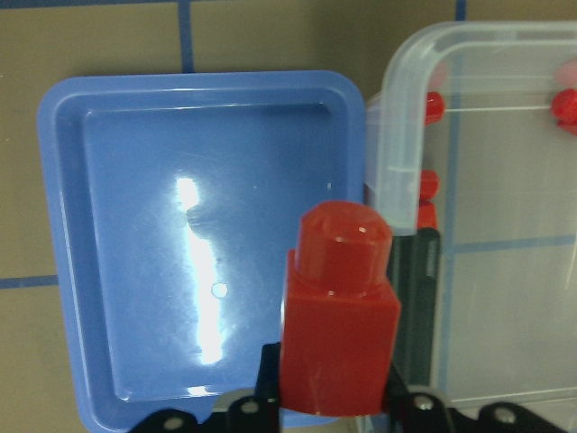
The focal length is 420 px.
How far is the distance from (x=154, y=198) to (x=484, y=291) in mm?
333

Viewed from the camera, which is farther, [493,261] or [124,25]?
[493,261]

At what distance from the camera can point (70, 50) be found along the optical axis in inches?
13.42

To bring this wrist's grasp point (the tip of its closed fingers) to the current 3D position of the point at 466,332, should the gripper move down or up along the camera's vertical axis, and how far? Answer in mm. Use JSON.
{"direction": "down", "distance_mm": 60}

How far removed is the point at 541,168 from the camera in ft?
1.30

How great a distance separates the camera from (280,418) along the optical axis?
0.11 meters

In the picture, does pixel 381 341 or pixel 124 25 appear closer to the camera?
pixel 381 341

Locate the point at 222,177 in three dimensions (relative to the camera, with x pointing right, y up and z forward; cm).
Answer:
(-6.1, 3.7, 37.3)

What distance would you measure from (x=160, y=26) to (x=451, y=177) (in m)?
0.29

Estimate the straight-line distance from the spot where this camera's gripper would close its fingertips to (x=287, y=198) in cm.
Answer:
23.4

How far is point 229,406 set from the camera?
0.360 feet

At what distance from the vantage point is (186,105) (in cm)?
35.7

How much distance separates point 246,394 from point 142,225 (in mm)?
287

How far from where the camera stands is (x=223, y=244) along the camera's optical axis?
38.6 centimetres

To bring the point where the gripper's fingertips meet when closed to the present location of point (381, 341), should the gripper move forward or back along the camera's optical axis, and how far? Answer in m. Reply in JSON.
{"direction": "back", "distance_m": 0.035}

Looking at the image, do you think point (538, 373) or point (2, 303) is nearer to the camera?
point (2, 303)

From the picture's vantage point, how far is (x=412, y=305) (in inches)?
9.82

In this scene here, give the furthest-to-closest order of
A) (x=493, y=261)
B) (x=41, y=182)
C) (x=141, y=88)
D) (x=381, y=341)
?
1. (x=493, y=261)
2. (x=41, y=182)
3. (x=141, y=88)
4. (x=381, y=341)

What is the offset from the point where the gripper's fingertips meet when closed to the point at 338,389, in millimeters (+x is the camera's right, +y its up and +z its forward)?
(2, 6, -35)

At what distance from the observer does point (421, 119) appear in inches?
10.07

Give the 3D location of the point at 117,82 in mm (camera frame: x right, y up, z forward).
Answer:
(-136, 106, 327)

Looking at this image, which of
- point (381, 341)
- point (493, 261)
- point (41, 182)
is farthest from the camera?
point (493, 261)

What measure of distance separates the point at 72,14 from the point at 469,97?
0.34 m

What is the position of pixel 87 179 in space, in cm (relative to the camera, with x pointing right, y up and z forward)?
(-17.6, 3.4, 36.1)

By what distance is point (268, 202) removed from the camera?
0.38m

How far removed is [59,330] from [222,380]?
0.16 m

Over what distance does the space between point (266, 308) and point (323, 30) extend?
0.26 m
